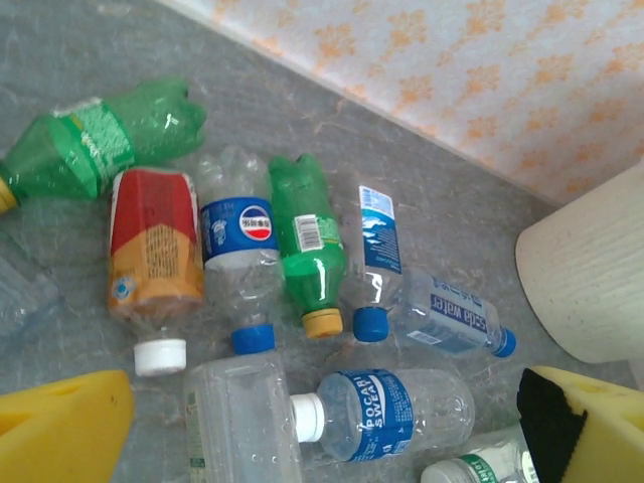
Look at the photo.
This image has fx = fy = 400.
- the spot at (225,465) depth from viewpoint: 8.5 in.
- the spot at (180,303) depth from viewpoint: 9.6 in.
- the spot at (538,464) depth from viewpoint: 3.4 in.
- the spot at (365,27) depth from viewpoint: 19.5 in.
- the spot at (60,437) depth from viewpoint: 2.8 in.
